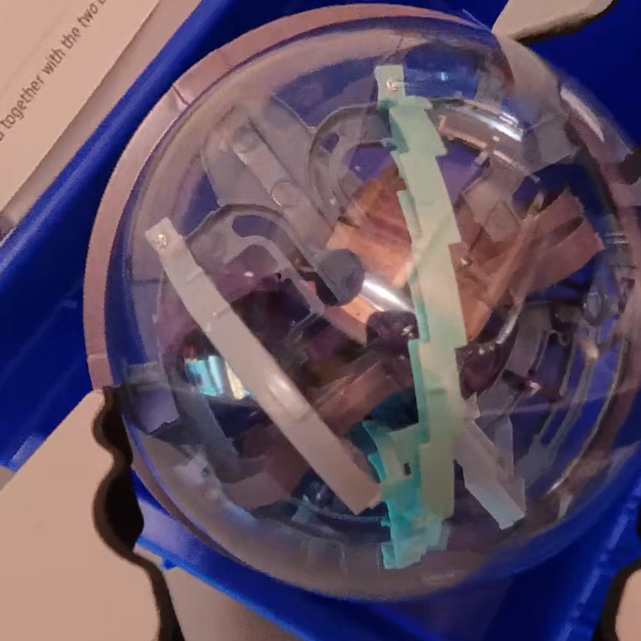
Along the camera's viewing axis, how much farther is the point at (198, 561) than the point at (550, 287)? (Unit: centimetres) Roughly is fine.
7
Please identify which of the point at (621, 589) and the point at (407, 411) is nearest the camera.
point at (621, 589)
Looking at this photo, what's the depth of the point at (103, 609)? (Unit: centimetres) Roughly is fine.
7
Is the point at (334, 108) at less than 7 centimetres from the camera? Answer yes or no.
no
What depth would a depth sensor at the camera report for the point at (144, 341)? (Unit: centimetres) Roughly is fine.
13
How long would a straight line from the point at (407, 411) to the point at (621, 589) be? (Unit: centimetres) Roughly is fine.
5
